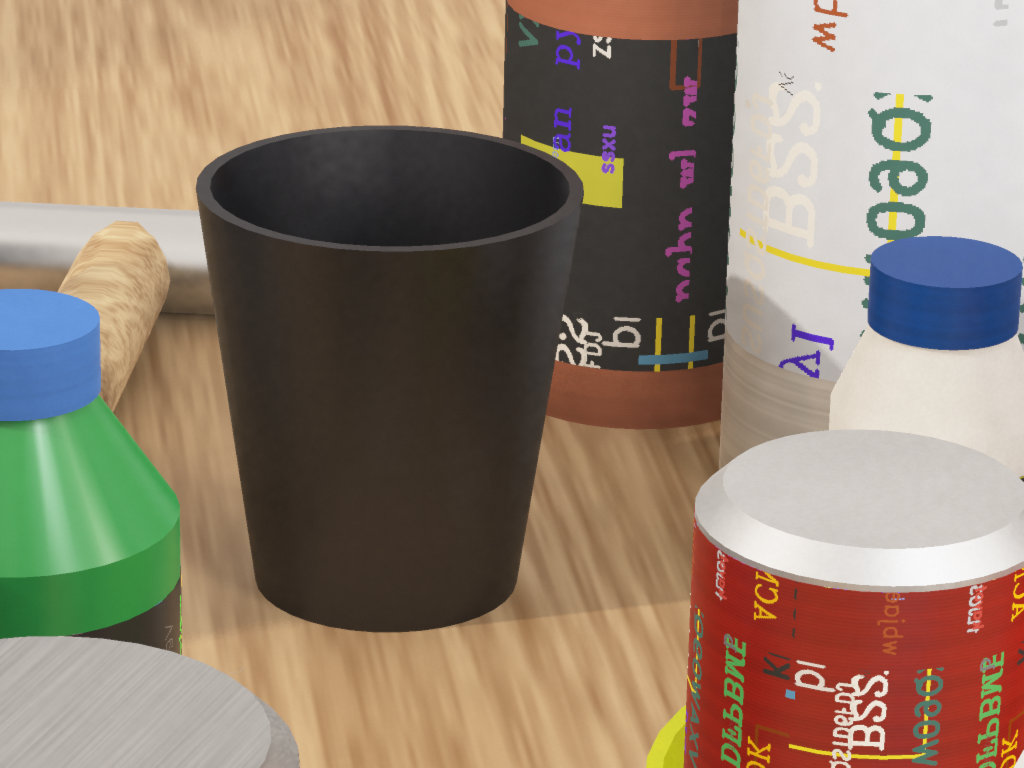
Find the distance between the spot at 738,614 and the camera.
58.3 cm.
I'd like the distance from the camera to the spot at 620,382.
96.2 cm.
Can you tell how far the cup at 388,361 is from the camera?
82.4 cm.
